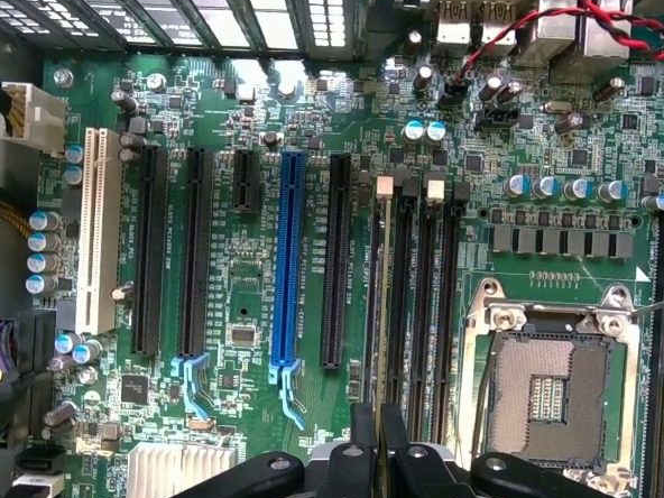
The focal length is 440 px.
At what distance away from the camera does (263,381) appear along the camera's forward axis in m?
0.20

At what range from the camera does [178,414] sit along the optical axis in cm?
19.8

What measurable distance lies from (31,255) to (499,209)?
20.4 centimetres

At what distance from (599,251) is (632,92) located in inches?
2.84

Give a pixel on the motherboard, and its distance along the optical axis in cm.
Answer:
(320, 109), 19.5 cm

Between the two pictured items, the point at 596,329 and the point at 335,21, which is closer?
the point at 335,21

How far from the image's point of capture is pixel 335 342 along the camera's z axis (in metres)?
0.19

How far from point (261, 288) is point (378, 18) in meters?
0.12

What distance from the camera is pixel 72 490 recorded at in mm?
200

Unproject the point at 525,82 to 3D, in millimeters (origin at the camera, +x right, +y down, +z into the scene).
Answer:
(85, -73, 191)

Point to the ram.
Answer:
[377,312]

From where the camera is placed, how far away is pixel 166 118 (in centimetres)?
19.8

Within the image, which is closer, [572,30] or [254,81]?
[572,30]

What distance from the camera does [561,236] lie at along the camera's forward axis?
0.19 m

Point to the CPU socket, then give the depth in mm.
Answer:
(549, 395), 190 mm

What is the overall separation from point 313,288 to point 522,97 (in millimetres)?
125

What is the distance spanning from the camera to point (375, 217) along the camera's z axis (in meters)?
0.19

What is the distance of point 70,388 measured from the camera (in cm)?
20.0

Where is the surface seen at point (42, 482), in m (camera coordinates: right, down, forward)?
(-0.127, 0.103, 0.194)
